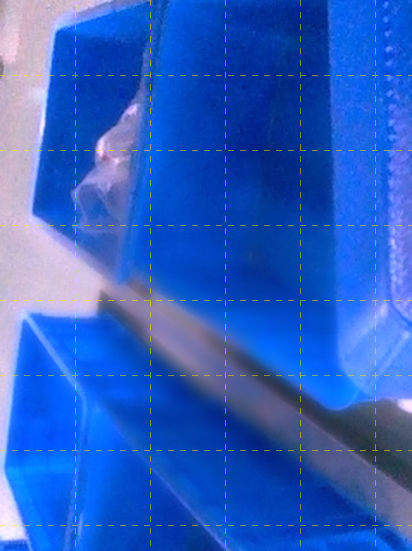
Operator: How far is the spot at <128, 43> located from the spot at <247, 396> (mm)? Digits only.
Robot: 637
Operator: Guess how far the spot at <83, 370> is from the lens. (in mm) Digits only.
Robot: 993
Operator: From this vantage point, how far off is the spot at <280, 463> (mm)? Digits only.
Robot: 746
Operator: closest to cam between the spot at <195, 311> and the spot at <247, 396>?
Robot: spot at <195, 311>
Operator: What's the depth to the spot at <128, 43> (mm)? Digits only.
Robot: 1151
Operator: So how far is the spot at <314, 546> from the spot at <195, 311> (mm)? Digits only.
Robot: 223
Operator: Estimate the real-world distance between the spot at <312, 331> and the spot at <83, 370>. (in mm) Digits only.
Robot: 480
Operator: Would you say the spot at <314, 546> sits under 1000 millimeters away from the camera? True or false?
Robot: true
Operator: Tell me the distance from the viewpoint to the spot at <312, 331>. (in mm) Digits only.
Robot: 602
